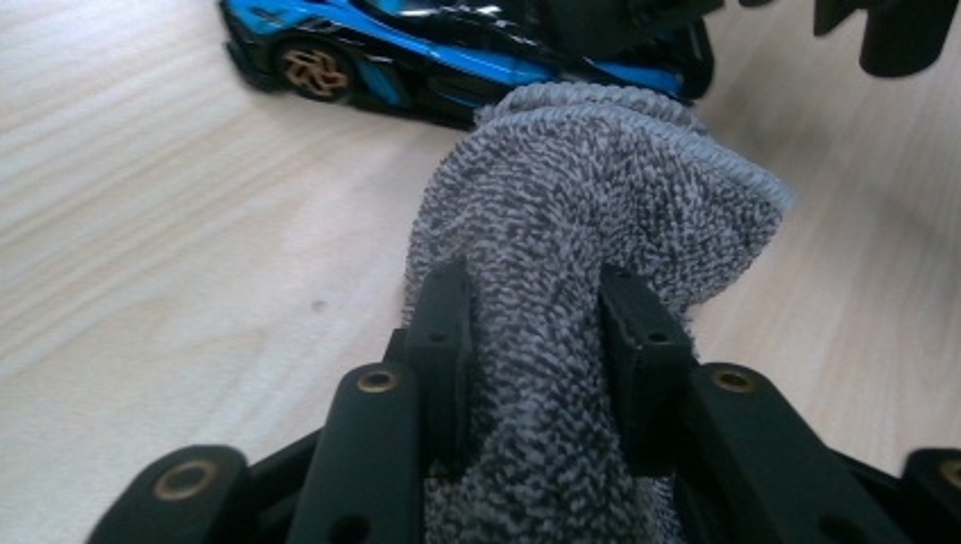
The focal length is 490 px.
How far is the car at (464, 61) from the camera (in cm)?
15.0
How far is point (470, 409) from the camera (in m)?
0.070
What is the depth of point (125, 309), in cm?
11.3
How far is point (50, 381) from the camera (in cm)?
10.3
